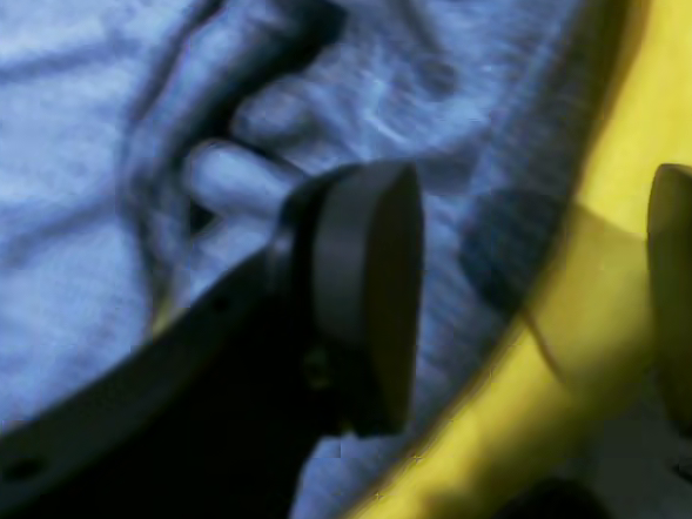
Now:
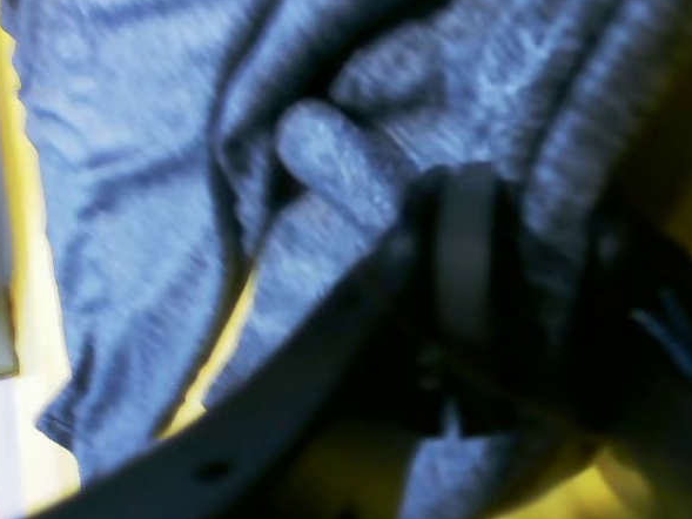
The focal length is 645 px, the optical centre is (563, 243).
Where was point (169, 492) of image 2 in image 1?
on the gripper
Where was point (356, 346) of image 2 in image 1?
on the gripper
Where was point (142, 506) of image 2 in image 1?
on the gripper
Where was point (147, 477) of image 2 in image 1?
on the gripper
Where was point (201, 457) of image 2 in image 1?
on the gripper
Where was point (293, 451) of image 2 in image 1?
on the gripper
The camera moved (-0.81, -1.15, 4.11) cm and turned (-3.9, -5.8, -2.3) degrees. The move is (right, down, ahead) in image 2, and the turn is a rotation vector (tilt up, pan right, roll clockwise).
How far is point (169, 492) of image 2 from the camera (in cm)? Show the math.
Match in image 1: it moves with the camera, so can't triangulate
Depth ≈ 5.5 cm
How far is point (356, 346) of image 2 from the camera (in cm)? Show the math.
Match in image 1: it moves with the camera, so can't triangulate
Depth ≈ 7.7 cm
